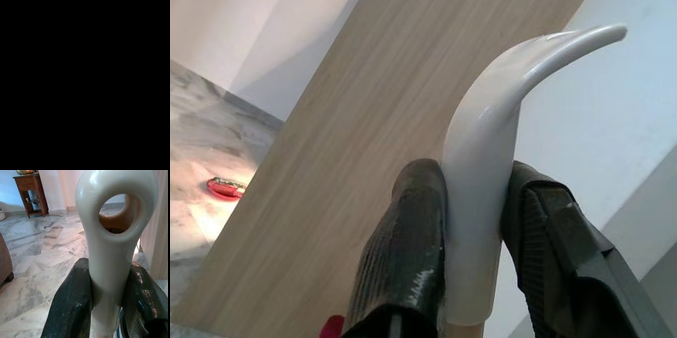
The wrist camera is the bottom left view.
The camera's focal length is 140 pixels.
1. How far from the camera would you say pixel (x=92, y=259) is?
Roughly 6.5 centimetres from the viewpoint.
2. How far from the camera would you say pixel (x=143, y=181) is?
Roughly 6.3 centimetres from the viewpoint.
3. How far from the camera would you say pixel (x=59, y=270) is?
Roughly 127.1 centimetres from the viewpoint.
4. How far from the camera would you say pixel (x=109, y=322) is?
Roughly 9.3 centimetres from the viewpoint.
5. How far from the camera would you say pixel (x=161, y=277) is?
Roughly 98.9 centimetres from the viewpoint.
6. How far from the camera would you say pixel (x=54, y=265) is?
Roughly 133.7 centimetres from the viewpoint.
